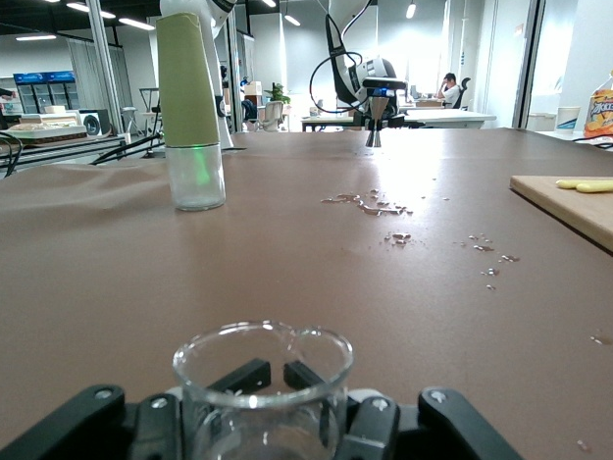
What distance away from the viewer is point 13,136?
1.49 metres

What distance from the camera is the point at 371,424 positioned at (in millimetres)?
104

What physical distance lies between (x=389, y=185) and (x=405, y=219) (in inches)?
6.91

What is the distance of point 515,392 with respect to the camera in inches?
7.06

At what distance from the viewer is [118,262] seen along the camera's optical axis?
0.34 metres

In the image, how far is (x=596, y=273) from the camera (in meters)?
0.29

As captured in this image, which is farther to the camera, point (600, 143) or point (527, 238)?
point (600, 143)

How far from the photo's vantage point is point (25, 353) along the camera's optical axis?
220 millimetres

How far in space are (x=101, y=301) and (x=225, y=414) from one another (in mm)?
223

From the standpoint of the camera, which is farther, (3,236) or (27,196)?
(27,196)

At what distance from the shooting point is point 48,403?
0.595 ft

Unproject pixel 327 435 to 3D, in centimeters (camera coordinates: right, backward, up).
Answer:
(0.5, -9.9, -5.4)

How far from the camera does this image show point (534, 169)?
2.298 feet

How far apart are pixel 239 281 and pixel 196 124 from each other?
25.4 centimetres

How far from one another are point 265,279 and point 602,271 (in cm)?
26.8

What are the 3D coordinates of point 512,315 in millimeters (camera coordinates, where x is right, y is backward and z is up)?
(133, -243, -55)
